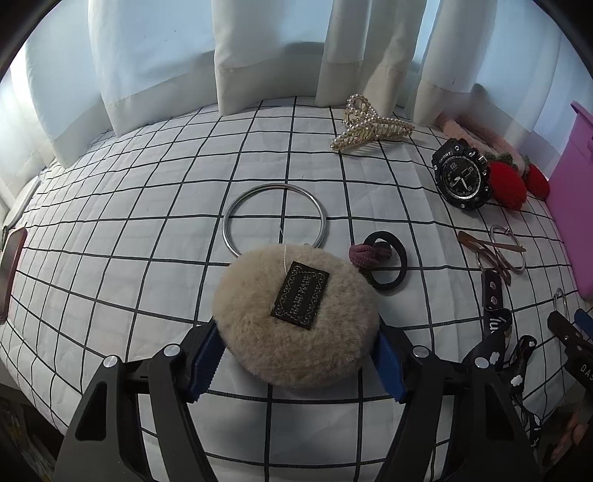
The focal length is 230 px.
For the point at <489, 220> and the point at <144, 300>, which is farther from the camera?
the point at <489, 220>
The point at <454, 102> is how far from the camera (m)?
0.217 meters
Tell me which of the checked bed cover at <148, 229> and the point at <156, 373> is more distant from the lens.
the checked bed cover at <148, 229>
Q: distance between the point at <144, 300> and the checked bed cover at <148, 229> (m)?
0.060 meters
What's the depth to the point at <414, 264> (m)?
0.136 meters
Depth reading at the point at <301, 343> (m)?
0.079 meters
